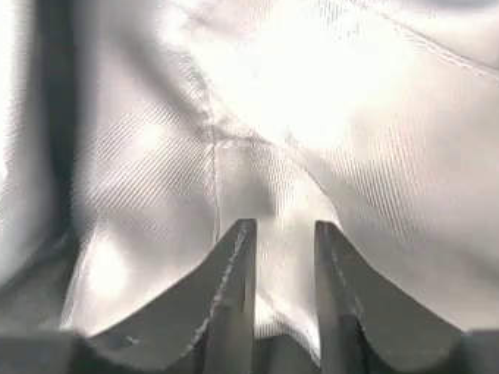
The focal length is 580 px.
the garment seen at x=442, y=27 lateral displacement from the gripper axis (millimetres): right 38
forward reach from the gripper tips to the garment seen at x=442, y=27 (millimetres): 30
